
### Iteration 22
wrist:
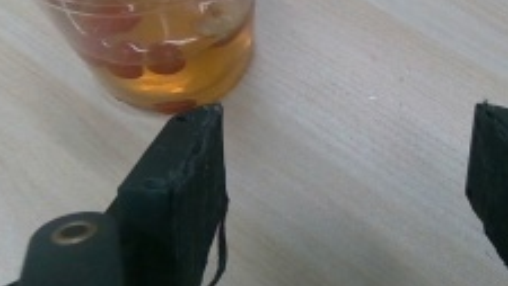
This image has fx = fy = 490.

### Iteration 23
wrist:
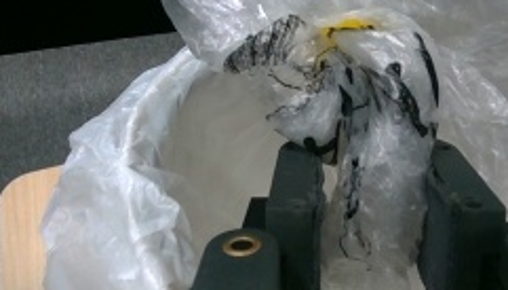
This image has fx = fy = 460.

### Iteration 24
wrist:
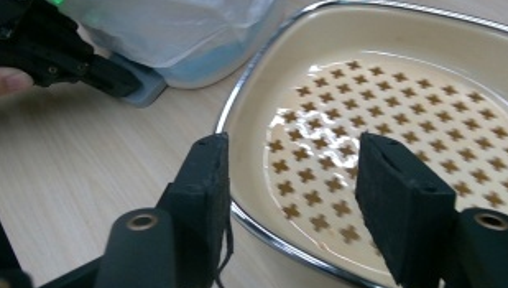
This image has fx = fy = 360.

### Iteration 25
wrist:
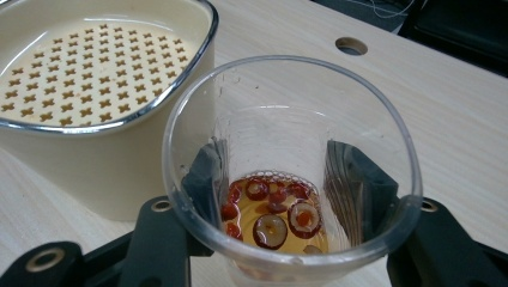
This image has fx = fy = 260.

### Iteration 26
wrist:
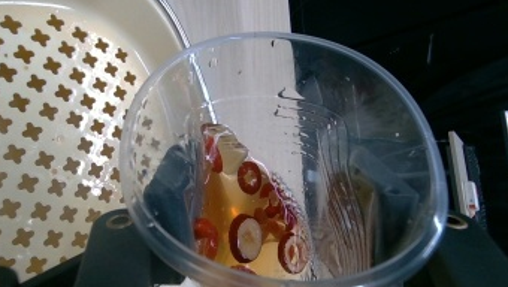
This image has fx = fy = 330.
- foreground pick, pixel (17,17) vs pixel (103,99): Pixel (17,17)
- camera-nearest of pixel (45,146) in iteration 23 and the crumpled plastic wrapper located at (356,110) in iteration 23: The crumpled plastic wrapper located at (356,110) in iteration 23
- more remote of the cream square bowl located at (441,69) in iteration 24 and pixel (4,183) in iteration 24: Pixel (4,183) in iteration 24
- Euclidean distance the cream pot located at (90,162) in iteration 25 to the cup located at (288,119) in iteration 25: 4.0in
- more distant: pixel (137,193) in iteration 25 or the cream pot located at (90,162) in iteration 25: Pixel (137,193) in iteration 25
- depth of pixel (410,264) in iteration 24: 2.9in
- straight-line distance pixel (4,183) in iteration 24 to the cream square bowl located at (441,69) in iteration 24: 13.0in
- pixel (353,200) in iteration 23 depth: 3.5in
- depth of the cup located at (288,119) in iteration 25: 5.1in
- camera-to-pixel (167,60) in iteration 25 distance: 7.2in
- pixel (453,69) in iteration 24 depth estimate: 7.3in
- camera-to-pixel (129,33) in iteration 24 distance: 10.2in
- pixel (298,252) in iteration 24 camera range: 4.7in
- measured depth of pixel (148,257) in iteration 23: 4.8in
